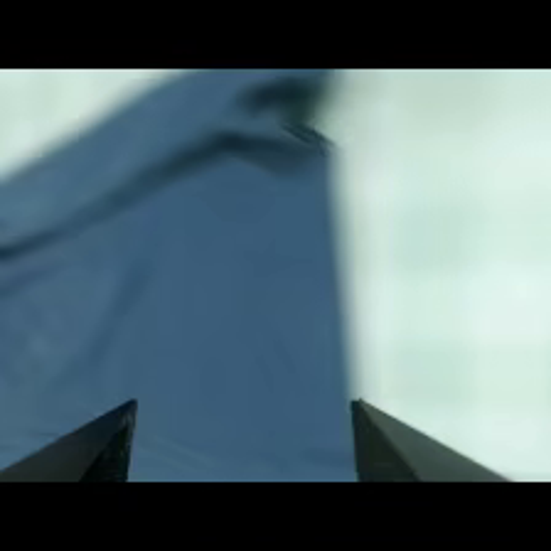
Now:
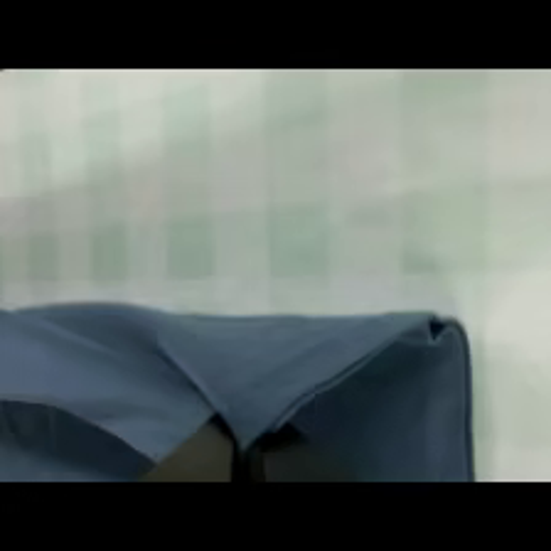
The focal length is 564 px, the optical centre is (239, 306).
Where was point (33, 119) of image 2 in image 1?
out of view
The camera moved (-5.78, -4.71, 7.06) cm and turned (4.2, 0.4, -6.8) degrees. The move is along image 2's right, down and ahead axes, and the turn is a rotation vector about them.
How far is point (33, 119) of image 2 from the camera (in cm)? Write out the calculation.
Match in image 1: out of view, so can't triangulate
Depth by eye: about 42.9 cm
